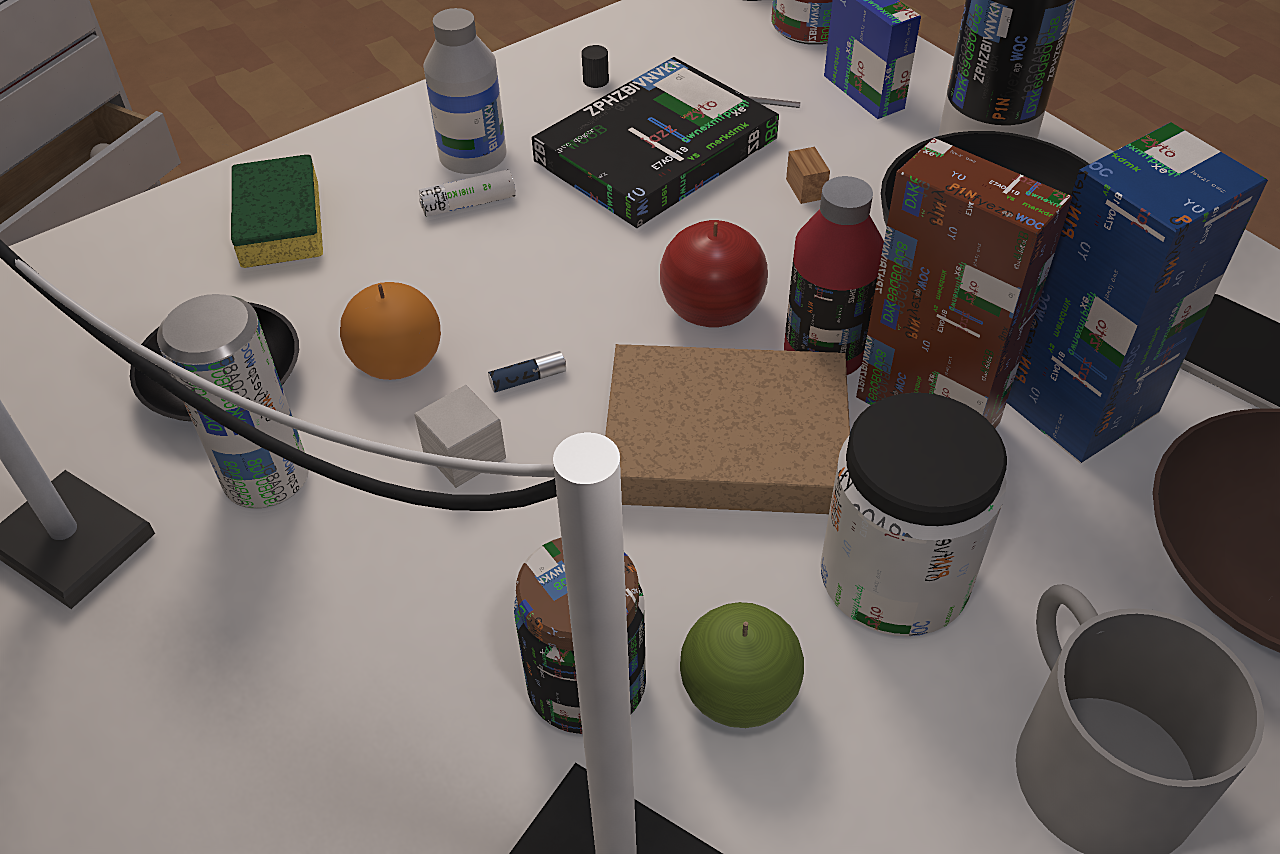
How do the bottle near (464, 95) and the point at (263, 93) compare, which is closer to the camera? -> The bottle near (464, 95), by the look of it.
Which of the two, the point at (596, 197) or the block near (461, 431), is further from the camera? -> The point at (596, 197), it's more distant.
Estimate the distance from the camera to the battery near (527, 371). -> 787 mm from the camera.
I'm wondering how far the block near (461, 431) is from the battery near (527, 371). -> It's about 84 mm.
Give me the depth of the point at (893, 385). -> It's about 753 mm away.
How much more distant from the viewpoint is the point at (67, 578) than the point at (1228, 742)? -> Roughly 115 mm.
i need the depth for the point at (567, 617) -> It's about 564 mm away.
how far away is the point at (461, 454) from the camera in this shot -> 723 mm.
